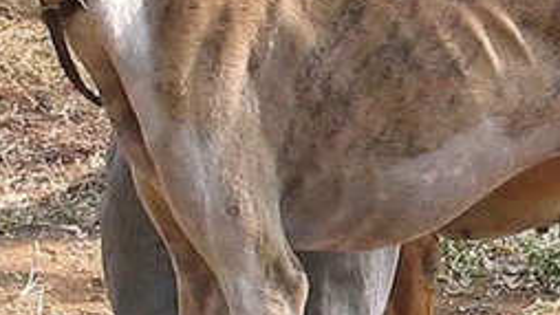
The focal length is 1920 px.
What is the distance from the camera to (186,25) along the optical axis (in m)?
3.19

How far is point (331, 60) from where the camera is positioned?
3268 millimetres

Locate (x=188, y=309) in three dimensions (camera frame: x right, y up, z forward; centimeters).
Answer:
(-17, -28, 349)

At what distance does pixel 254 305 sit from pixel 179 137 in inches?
12.0

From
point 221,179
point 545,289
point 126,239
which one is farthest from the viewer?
point 545,289

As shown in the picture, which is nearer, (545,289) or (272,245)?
(272,245)

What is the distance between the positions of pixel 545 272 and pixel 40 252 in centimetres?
168

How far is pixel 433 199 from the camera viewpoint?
3.38 metres

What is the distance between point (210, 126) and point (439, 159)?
438 mm

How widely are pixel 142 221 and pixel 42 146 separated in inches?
157

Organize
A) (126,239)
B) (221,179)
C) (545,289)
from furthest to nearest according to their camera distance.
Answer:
(545,289) > (126,239) > (221,179)

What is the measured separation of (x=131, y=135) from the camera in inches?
129

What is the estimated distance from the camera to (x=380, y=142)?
329cm

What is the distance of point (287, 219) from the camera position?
10.8 feet

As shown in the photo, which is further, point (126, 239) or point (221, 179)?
point (126, 239)

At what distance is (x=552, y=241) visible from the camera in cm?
616

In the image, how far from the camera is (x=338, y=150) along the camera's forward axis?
3.27 metres

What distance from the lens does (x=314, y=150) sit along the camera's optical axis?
10.7 ft

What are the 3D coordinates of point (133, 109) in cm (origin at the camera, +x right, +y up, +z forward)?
(-25, 8, 322)

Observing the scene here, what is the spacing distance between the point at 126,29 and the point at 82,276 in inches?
120

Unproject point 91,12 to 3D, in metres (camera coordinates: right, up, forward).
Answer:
(-0.31, 0.24, 3.16)

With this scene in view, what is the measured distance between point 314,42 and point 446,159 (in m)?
0.32
